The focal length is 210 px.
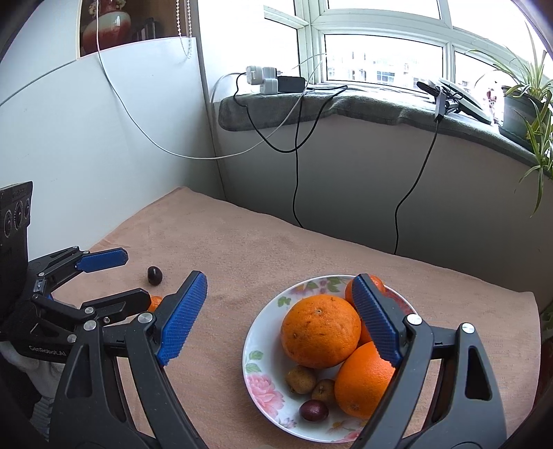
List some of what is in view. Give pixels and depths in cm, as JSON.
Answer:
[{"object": "dark grape", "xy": [155, 275], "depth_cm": 26.3}, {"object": "floral bowl", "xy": [263, 373], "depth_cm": 15.3}]

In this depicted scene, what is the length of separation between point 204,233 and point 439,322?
1.235 feet

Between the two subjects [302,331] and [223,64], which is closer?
[302,331]

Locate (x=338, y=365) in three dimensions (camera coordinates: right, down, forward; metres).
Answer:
(0.057, 0.140, 0.160)

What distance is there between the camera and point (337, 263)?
0.277 m

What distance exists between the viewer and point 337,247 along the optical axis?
0.990 feet

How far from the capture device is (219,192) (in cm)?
63.3

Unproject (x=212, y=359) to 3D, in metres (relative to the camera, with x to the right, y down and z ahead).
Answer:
(-0.070, 0.151, 0.183)

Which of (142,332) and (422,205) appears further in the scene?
(422,205)

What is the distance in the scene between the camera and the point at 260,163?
49.4 centimetres

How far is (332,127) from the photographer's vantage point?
1.162 feet

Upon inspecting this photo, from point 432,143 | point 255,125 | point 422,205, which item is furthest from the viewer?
point 255,125

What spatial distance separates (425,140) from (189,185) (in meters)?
0.546

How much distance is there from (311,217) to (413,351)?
1.458ft

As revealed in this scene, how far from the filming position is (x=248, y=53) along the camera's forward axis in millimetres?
519

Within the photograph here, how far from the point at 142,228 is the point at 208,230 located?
6.36 inches

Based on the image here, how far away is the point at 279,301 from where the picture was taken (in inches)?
8.25

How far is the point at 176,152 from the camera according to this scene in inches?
18.26
